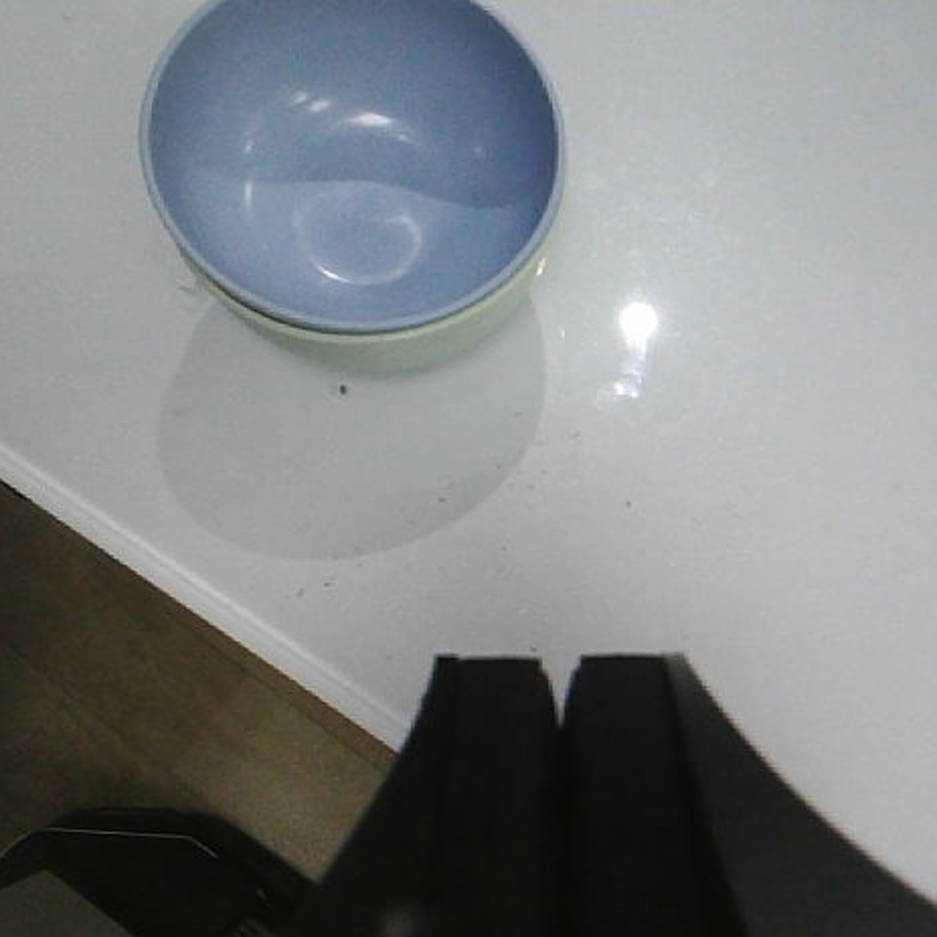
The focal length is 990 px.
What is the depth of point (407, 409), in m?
0.365
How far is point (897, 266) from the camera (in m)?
0.394
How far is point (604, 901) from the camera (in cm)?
7.8
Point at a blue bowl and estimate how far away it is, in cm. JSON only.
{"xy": [353, 156], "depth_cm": 37.9}
